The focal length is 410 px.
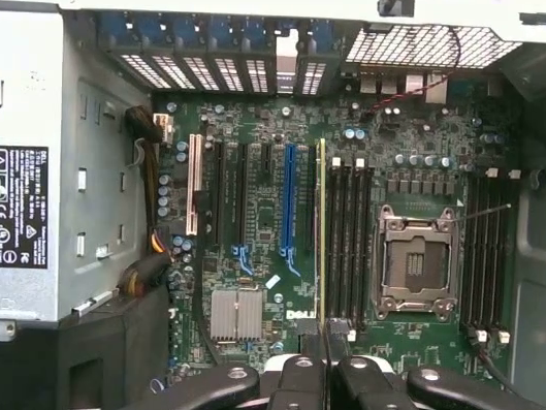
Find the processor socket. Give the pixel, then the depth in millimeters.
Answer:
(414,265), 356 millimeters

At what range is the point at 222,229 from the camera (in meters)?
0.36

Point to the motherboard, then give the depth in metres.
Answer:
(262, 212), 0.361 metres

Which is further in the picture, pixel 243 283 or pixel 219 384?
pixel 243 283

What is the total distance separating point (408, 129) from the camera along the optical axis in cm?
35.5

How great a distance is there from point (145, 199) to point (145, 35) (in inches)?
5.79

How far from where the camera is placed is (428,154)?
1.165 ft

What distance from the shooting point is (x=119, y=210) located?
0.992ft

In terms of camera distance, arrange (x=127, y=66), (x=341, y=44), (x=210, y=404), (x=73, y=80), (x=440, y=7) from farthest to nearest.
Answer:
(x=127, y=66)
(x=341, y=44)
(x=73, y=80)
(x=440, y=7)
(x=210, y=404)

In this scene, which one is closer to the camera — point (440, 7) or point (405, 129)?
point (440, 7)

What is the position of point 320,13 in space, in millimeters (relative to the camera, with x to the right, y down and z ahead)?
(24, -98, 207)

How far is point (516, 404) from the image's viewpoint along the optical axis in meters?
0.09

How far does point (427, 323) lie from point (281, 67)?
255 millimetres

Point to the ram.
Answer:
[321, 234]

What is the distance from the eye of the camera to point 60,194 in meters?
0.22

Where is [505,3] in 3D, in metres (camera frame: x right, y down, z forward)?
(0.128, -0.111, 0.217)

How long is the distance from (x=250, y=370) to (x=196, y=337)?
0.28 meters

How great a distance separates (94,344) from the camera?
235 millimetres

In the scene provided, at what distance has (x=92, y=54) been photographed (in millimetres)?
248

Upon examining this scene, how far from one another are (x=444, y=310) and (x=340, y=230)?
4.65 inches
